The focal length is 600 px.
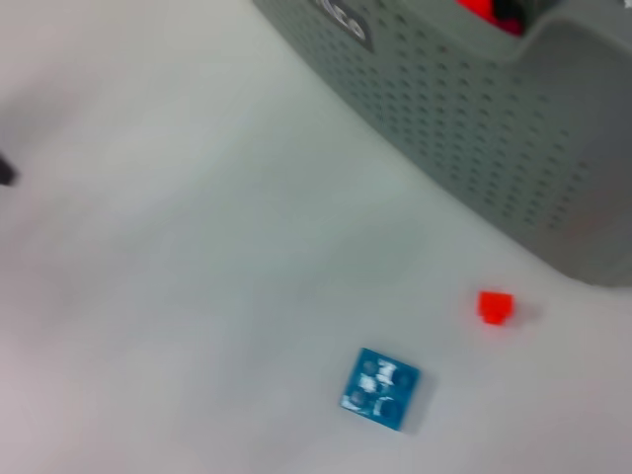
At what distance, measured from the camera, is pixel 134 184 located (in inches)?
14.57

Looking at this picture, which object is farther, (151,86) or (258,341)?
(151,86)

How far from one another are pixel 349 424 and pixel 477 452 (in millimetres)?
63

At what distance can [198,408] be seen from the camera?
318 mm

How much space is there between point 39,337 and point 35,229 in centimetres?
6.8

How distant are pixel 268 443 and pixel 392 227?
0.131m

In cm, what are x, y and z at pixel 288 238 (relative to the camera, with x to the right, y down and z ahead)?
(-1.9, -0.1, 33.9)

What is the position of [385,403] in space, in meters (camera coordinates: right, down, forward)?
(0.031, 0.081, 0.297)

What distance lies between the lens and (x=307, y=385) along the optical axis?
0.311 m

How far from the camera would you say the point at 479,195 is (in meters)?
0.274

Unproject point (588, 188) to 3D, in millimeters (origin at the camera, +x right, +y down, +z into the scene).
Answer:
(87, -17, 197)

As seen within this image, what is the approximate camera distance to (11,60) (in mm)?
420

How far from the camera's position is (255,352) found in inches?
12.67

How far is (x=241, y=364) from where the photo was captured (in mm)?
321

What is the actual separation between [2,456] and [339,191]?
0.237m

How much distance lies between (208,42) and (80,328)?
7.72 inches

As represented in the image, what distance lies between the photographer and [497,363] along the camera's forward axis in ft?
0.973

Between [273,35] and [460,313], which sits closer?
[460,313]

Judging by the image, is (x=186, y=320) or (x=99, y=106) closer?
(x=186, y=320)

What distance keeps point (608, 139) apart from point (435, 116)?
0.082 metres

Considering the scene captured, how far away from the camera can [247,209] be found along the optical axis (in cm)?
35.0
